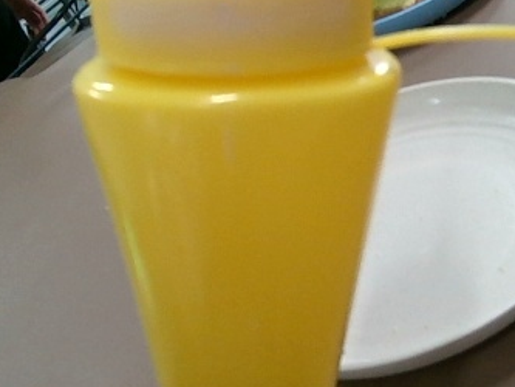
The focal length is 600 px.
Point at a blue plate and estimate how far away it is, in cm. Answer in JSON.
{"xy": [422, 13], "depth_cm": 44.9}
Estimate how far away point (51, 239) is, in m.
0.472
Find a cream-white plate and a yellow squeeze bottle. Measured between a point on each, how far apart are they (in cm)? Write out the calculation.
Cream-white plate: at (494, 171), depth ≈ 29.5 cm
Yellow squeeze bottle: at (237, 93), depth ≈ 6.2 cm
Offset in the image plane ≈ 9.8 cm
Depth offset = 29.5 - 6.2 = 23.3 cm
Total distance = sqrt(offset in the image plane^2 + depth offset^2) = sqrt(9.8^2 + 23.3^2) = 25.3 cm
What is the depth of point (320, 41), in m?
0.064
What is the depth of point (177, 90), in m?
0.062
